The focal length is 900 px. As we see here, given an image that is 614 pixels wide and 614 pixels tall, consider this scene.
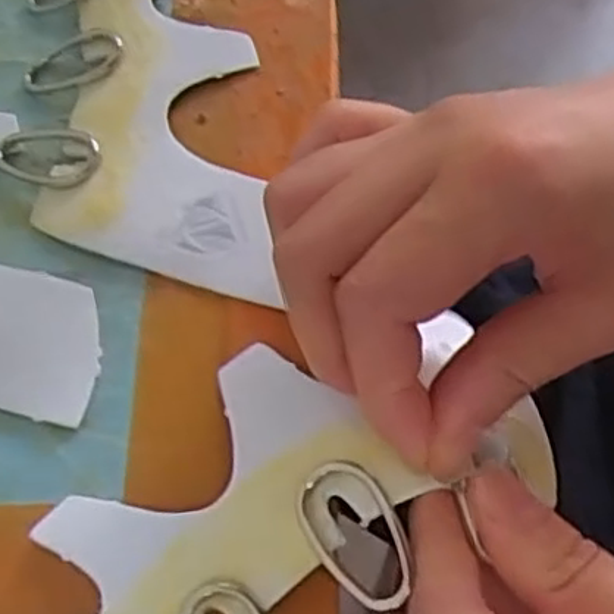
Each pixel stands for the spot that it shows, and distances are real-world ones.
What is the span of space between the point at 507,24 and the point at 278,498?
4.066ft

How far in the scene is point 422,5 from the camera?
1.317 meters

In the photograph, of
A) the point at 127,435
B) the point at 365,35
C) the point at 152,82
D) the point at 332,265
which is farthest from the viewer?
the point at 365,35

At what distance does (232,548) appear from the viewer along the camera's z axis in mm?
209

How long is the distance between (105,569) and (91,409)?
1.67 inches

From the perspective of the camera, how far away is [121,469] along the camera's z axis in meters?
0.228

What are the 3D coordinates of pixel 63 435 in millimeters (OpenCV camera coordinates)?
(-62, 33, 232)

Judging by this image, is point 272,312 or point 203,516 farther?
point 272,312

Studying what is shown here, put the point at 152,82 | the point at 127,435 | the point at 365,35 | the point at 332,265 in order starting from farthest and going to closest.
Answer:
the point at 365,35
the point at 152,82
the point at 127,435
the point at 332,265

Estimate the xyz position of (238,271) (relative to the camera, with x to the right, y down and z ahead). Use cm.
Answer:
(-1.9, -1.0, 24.9)

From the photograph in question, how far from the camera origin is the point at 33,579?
0.215 meters

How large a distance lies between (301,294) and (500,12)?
4.066 ft

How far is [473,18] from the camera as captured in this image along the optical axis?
1.321 metres

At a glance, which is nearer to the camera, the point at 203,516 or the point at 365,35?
the point at 203,516

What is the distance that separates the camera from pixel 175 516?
0.214 m

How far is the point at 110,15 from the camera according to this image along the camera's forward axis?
0.945ft

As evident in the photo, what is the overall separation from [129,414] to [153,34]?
0.125 m

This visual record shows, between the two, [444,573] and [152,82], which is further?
[152,82]

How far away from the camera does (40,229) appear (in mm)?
259

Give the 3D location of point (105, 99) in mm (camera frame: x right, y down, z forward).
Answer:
(-62, -64, 274)

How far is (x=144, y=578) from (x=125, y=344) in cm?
6.2

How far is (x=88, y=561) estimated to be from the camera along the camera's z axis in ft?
0.697

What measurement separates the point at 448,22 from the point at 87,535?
1225 millimetres
